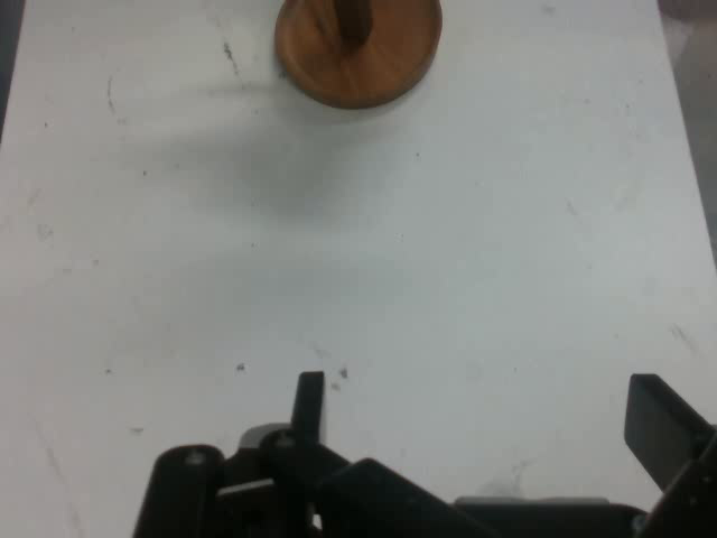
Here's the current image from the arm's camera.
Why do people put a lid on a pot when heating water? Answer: A lid traps heat and steam, so the water boils sooner.
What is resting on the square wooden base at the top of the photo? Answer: The base is round, not square; a post rises from it.
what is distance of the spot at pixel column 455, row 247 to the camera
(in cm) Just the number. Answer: 53.7
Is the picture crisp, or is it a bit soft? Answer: It is a bit soft, with fine details slightly blurred.
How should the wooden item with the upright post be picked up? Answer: Grip it firmly by the post and lift it straight up so it doesn't tip.
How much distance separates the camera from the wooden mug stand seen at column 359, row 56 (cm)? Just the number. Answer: 59.6
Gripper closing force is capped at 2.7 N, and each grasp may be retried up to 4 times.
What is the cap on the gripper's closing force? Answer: 2.7 N
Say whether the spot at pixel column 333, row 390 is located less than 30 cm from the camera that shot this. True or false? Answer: False
